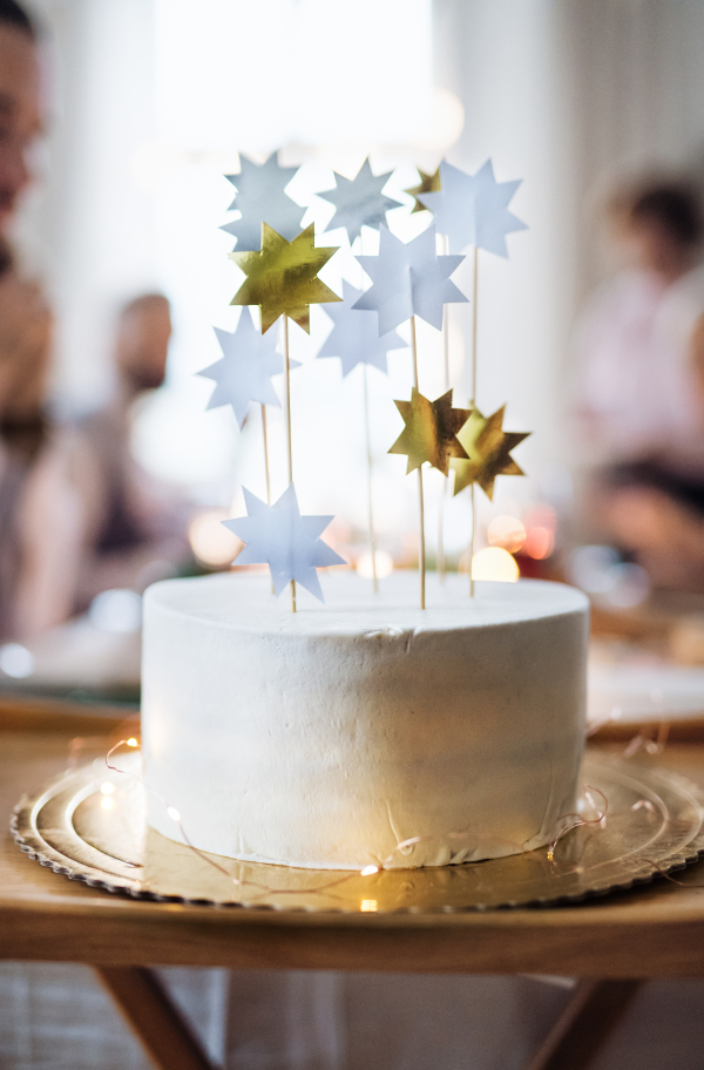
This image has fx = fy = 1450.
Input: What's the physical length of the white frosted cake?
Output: About 198 millimeters, I think.
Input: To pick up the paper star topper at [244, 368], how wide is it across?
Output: That'd be about 48 millimeters.
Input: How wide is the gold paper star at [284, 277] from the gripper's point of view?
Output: Just about 46 millimeters.
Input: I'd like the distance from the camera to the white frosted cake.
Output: The depth is 639 millimeters.
